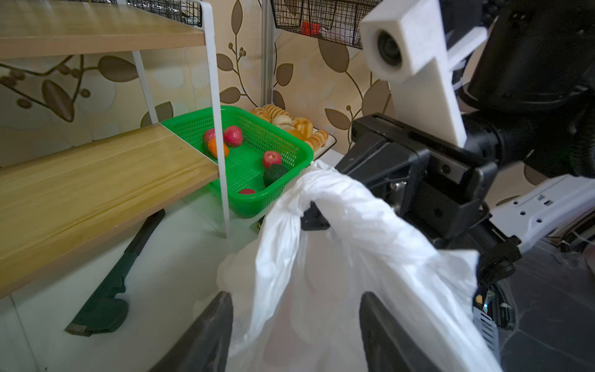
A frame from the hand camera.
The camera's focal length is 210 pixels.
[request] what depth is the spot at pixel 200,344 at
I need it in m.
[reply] 0.065 m, roughly.
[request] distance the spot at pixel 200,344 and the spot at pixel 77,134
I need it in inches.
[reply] roughly 24.4 in
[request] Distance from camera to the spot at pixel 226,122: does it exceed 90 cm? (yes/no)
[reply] no
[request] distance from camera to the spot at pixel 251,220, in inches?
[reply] 18.5 in.
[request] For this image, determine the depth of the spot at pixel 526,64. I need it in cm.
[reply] I'd estimate 13.0 cm.
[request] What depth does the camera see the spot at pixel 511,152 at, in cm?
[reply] The spot at pixel 511,152 sits about 15.5 cm away.
